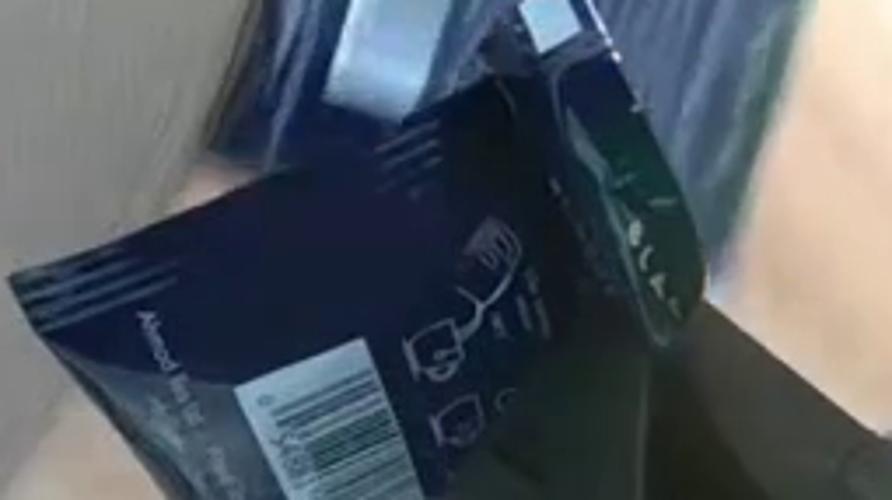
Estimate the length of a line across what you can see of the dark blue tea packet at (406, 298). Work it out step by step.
Actual size ≈ 5.4 cm
Opposite edges: (135, 445), (662, 161)
Size in pixels = √((662 − 135)² + (445 − 161)²) = 599 px
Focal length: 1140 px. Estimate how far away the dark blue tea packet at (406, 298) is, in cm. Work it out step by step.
Depth = focal length × actual size ÷ size in pixels = 1140 × 5.4 ÷ 599 = 10.3 cm
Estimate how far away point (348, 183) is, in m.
0.105
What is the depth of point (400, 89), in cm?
15.6
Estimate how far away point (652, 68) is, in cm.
16.8
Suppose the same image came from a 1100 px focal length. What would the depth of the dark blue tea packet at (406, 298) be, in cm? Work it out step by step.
Depth = focal length × actual size ÷ size in pixels = 1100 × 5.4 ÷ 599 = 9.9 cm
